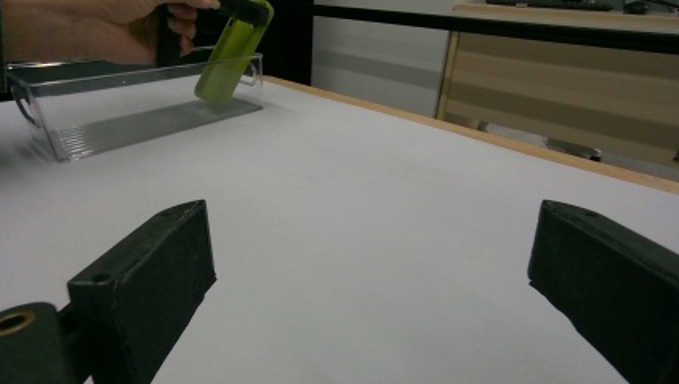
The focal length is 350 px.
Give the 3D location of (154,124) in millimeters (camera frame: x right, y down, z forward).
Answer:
(-205, -75, 385)

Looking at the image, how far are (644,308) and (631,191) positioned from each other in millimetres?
348

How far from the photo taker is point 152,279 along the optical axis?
2.58 inches

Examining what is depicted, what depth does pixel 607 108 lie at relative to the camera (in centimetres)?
118.5

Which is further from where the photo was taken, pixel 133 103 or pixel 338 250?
pixel 133 103

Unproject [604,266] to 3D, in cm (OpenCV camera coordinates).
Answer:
(5.4, 1.5, 7.0)

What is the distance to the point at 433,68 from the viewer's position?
1476 mm

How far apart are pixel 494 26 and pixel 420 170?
0.89 m

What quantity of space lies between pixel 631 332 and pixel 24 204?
36.1 centimetres

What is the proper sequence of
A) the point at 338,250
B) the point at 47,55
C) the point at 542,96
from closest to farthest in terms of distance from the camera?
the point at 338,250, the point at 47,55, the point at 542,96

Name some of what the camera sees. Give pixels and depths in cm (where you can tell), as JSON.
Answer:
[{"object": "clear plastic tray", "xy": [48, 135]}, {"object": "case", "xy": [233, 52], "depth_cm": 46.6}]

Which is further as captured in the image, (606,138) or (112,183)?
(606,138)

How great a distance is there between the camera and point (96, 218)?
25.5 centimetres

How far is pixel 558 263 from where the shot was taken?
83 millimetres

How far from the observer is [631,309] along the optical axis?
2.58 inches

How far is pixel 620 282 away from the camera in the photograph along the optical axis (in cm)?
6.7

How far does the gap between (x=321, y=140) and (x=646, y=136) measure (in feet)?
4.24

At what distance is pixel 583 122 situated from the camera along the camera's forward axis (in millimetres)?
1249
